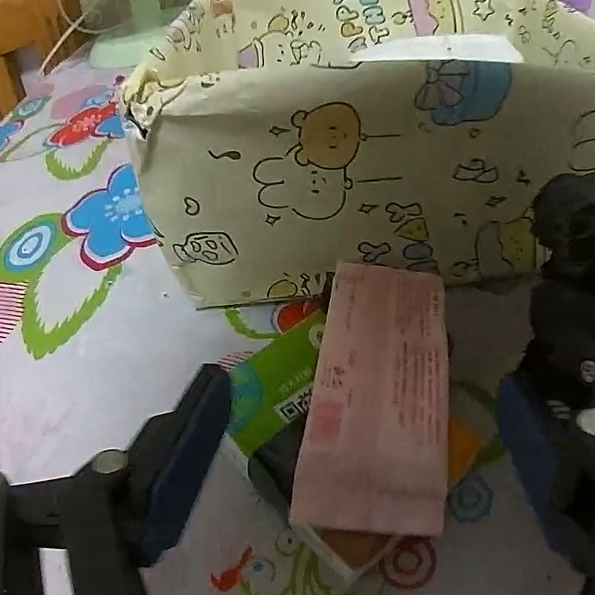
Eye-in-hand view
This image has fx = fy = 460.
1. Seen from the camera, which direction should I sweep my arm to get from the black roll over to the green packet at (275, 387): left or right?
left
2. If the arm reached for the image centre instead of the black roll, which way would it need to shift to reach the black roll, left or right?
right
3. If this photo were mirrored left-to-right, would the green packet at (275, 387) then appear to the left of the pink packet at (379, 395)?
no
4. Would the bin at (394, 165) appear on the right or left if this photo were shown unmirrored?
right
